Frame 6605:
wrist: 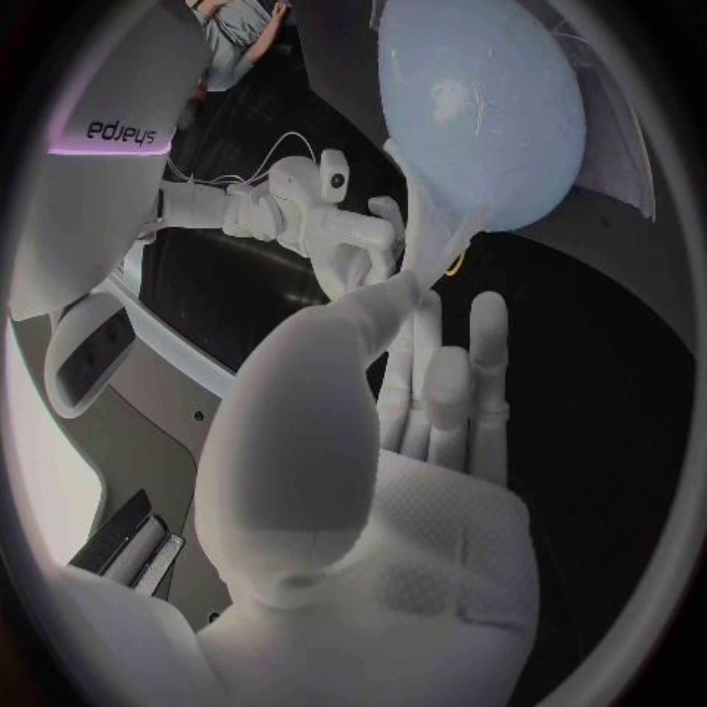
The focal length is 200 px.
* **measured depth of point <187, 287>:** 105.9 cm
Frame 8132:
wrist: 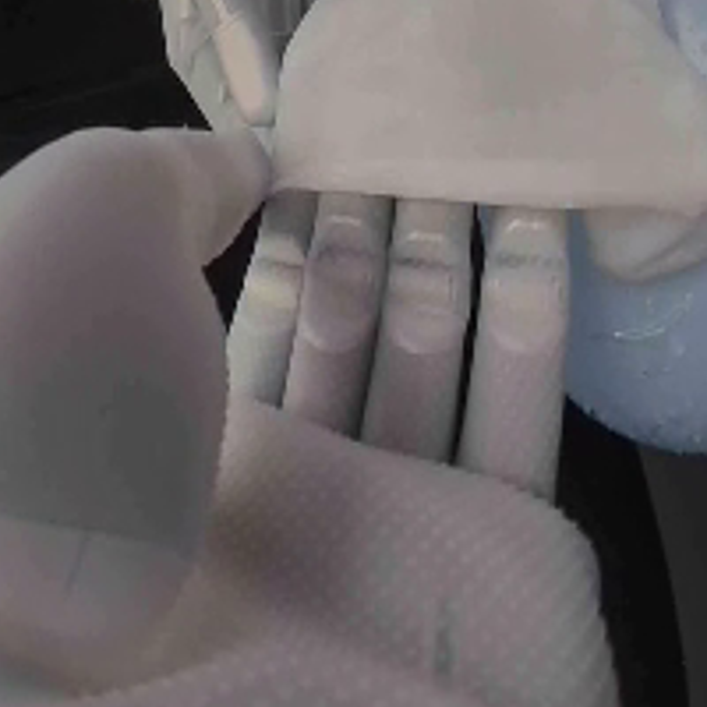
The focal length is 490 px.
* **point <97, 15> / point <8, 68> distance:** 40.1 cm
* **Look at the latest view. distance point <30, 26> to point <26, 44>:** 5.7 cm
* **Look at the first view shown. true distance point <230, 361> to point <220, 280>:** 53.5 cm
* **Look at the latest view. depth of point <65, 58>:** 105.1 cm
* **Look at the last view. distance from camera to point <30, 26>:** 96.9 cm
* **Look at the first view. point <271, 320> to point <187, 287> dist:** 65.4 cm
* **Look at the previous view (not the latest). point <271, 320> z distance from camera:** 125.0 cm
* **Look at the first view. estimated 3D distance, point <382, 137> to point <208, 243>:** 110.8 cm
